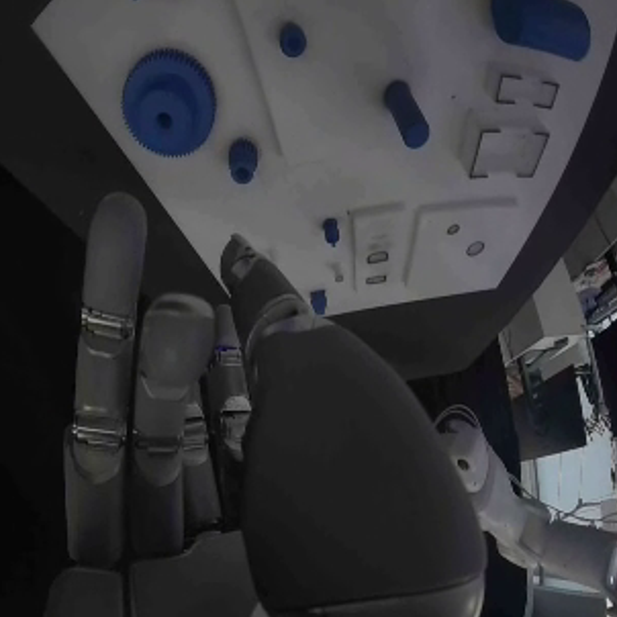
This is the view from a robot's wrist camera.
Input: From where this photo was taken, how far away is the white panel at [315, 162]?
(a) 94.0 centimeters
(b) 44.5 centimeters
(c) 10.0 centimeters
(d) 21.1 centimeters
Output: d
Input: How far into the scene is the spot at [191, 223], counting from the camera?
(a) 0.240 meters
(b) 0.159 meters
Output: a
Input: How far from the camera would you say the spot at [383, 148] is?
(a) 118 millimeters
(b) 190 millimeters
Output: b
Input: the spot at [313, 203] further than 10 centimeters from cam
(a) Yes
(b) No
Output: a
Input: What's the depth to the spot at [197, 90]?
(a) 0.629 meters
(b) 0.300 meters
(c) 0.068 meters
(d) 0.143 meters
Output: d
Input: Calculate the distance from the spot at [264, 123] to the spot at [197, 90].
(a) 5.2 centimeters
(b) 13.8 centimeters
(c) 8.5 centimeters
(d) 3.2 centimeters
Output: a
